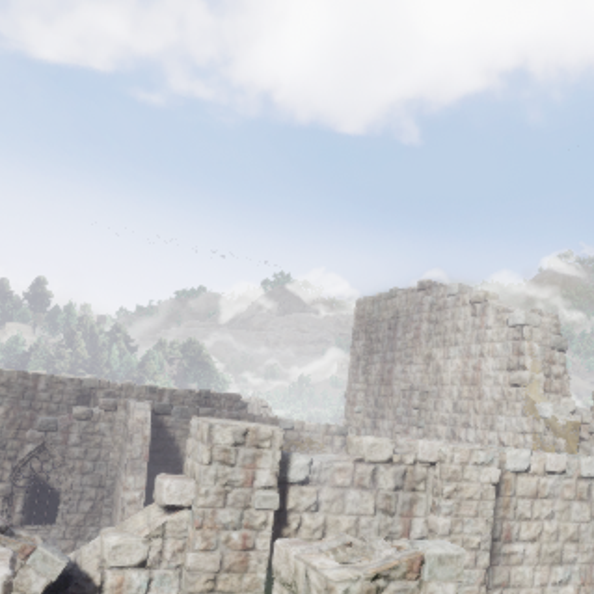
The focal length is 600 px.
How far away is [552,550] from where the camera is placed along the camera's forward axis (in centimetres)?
1197

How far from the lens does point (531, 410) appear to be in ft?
54.1

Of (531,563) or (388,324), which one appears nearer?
(531,563)

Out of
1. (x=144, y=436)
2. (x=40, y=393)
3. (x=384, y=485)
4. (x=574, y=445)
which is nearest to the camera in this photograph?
(x=384, y=485)

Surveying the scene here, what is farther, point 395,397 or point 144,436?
point 395,397

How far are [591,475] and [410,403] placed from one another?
9.63 m

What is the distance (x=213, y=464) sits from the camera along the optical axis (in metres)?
9.29

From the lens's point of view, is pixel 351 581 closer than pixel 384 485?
Yes

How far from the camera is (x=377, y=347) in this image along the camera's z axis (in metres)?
26.1

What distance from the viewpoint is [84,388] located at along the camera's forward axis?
26132 mm

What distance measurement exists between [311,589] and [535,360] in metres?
14.4

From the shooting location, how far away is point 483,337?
63.6 ft

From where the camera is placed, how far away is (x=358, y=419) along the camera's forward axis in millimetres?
26080

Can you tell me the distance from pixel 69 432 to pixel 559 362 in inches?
680

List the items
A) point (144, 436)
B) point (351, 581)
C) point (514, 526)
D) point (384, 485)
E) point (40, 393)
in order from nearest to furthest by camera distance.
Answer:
1. point (351, 581)
2. point (384, 485)
3. point (514, 526)
4. point (144, 436)
5. point (40, 393)

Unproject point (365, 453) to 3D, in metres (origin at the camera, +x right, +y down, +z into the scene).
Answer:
(1.30, 2.93, 10.64)

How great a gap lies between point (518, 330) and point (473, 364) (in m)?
2.26

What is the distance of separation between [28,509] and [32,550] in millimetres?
18777

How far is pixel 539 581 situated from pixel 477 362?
8660 millimetres

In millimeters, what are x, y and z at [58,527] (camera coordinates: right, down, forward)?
(-8485, 8438, 21561)

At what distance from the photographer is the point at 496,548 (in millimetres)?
11434

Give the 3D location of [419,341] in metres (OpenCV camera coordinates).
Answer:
(4.74, 1.79, 22.22)

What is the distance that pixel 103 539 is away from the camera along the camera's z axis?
9136 millimetres
